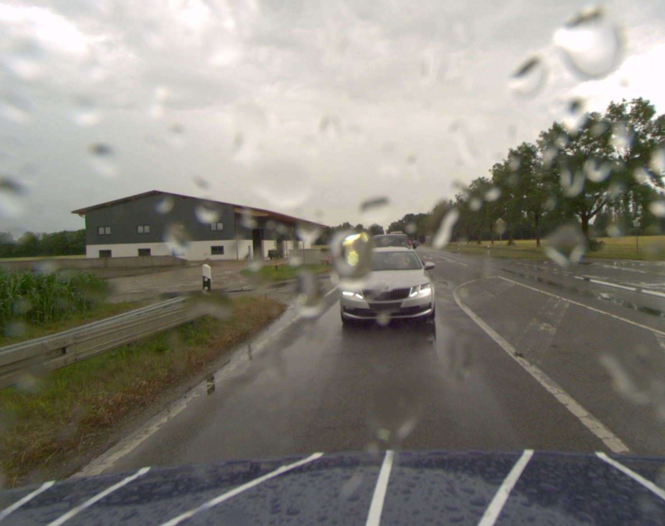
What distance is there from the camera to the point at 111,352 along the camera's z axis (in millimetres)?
5214

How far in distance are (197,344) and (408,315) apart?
3.44m

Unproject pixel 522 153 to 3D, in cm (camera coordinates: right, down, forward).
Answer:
(1720, -977, 3425)

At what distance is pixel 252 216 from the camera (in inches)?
2454

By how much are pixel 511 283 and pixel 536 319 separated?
6.58 metres

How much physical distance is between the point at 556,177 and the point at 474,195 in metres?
27.2

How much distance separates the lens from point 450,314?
343 inches

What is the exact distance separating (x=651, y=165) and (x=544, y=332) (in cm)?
3131

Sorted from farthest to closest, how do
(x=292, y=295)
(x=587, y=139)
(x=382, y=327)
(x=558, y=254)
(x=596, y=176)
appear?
(x=558, y=254), (x=587, y=139), (x=596, y=176), (x=292, y=295), (x=382, y=327)

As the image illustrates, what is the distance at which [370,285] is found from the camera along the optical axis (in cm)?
744

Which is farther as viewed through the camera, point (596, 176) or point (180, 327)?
point (596, 176)

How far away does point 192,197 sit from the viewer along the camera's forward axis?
63.1m

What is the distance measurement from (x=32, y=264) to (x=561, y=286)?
183 feet

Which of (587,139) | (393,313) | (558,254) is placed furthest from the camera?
(558,254)

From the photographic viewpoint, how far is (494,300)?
10.3 metres

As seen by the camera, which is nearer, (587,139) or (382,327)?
(382,327)

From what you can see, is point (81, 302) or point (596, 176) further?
point (596, 176)

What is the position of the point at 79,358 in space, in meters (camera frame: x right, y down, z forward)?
(-2.54, 0.97, 4.71)

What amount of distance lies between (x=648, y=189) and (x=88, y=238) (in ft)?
230

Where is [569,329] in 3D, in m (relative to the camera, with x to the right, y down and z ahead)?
(4.10, 1.15, 6.53)

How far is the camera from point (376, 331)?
7327 millimetres

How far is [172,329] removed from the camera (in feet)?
21.1

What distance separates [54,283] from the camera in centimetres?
1418
